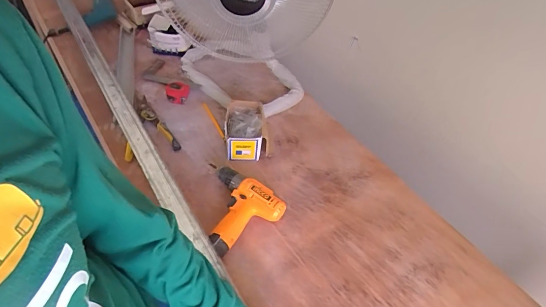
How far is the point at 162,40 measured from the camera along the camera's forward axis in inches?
43.84

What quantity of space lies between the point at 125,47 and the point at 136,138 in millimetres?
487

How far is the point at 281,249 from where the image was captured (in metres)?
0.744

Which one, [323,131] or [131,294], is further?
[323,131]

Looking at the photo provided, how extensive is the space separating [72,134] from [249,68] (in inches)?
33.98

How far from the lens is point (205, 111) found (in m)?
0.992

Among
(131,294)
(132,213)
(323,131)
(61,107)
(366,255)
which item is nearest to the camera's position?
(61,107)

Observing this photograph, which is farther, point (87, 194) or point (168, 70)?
point (168, 70)

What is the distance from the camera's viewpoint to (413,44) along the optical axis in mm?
1050

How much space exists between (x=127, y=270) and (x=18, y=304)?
0.260 m

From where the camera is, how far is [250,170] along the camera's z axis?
871 mm

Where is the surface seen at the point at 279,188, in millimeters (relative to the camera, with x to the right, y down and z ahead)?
(15, 85, 847)

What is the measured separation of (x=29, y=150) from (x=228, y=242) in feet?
1.697

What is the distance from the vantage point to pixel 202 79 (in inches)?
41.37

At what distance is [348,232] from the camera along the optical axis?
77.9 cm

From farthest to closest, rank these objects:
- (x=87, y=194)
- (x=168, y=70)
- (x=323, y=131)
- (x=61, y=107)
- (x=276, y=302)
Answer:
(x=168, y=70)
(x=323, y=131)
(x=276, y=302)
(x=87, y=194)
(x=61, y=107)

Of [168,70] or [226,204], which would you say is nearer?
[226,204]

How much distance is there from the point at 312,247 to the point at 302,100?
46.1 centimetres

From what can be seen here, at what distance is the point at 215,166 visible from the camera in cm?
85.4

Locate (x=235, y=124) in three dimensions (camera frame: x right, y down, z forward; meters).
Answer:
(-0.100, -0.078, 0.935)

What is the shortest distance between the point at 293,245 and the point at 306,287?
91mm

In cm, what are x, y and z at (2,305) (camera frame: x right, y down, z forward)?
(-14.6, 8.2, 18.6)

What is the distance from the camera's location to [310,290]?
68.9cm
